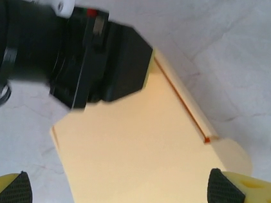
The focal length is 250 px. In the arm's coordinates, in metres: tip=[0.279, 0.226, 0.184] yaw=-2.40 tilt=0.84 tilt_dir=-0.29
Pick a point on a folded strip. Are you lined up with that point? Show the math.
Folded strip: at (188, 106)
Spot straight below the gripper: (197, 166)
Gap right in the picture ≈ -0.004 m
Gap up in the picture ≈ 0.049 m
Picture right, in the arm's axes = (cos(yaw), sin(yaw)) = (cos(-2.40), sin(-2.40)) = (-0.737, -0.675)
Picture up, in the arm's axes = (-sin(yaw), cos(yaw)) = (0.675, -0.737)
Move = gap right × picture right + gap up × picture up = -0.004 × (-0.737, -0.675) + 0.049 × (0.675, -0.737) = (0.036, -0.033) m
Target = tip + move = (0.279, 0.226) + (0.036, -0.033) = (0.315, 0.193) m
Distance to move = √(0.036² + (-0.033)²) = 0.049 m
Lined up (within 0.02 m)? 0.049 ≥ 0.02, so no
